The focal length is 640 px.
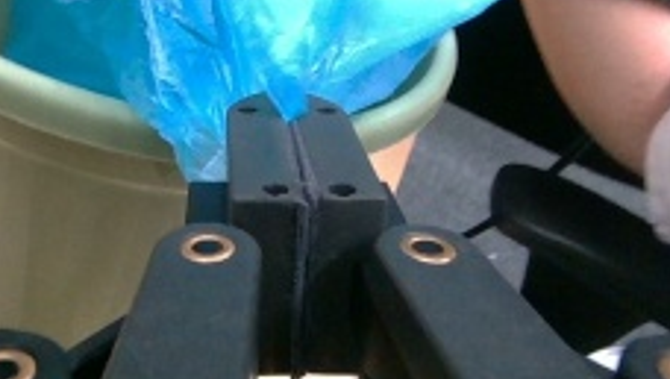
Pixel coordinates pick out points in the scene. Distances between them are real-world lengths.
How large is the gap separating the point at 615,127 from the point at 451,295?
439 millimetres

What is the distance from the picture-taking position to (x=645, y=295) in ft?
1.53

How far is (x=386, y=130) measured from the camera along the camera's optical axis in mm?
188

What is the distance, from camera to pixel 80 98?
140 mm

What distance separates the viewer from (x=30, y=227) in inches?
7.00

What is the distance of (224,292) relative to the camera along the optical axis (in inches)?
2.61

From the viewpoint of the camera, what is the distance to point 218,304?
0.06 metres

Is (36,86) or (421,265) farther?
(36,86)

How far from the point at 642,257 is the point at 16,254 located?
0.42 m

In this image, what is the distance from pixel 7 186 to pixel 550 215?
15.59 inches

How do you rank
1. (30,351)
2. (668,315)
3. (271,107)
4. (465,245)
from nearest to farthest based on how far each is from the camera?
(30,351) → (465,245) → (271,107) → (668,315)

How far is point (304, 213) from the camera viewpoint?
83mm

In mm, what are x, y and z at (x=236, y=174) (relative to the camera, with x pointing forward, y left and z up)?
(86, 14, 2)

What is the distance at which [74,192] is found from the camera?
0.17 metres

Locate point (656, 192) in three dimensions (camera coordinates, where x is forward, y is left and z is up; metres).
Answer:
(0.459, -0.206, 0.000)

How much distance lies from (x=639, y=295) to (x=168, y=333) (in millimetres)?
462

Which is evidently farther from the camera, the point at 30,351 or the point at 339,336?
the point at 339,336

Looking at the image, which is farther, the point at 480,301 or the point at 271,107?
the point at 271,107

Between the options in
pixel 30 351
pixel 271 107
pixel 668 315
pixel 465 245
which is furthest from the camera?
pixel 668 315

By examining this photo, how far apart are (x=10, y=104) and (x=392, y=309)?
4.20 inches

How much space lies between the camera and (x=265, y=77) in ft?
0.42

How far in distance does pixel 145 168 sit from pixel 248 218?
8.7 cm

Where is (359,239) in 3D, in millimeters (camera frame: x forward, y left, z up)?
(86, -3, -6)
